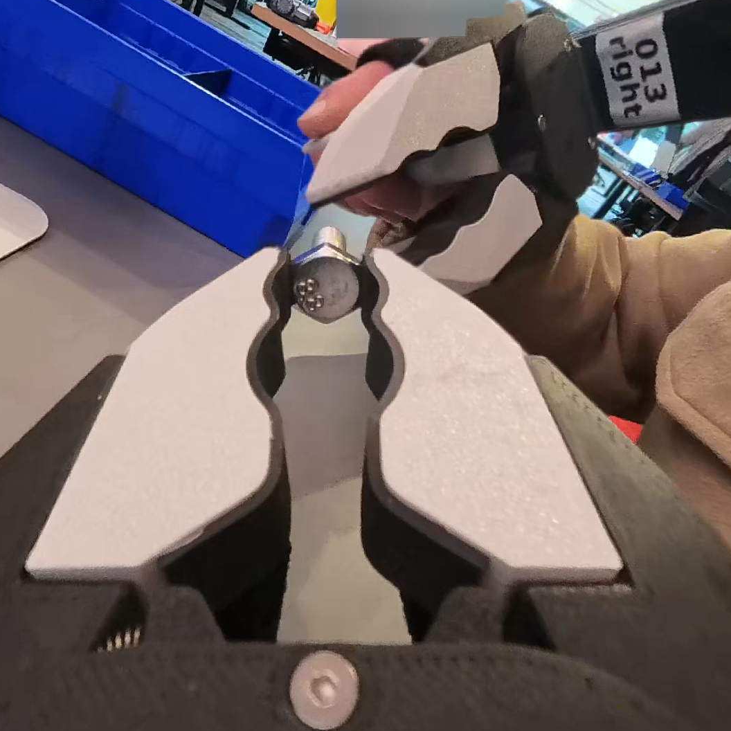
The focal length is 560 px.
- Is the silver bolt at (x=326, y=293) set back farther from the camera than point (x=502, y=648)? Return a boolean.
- True
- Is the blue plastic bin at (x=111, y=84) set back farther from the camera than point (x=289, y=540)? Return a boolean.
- True
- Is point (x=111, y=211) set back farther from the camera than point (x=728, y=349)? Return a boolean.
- True
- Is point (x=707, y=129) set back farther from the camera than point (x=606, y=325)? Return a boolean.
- True
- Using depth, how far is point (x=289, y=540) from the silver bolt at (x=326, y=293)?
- 14.5 centimeters.
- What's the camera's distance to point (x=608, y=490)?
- 7.6 centimeters.
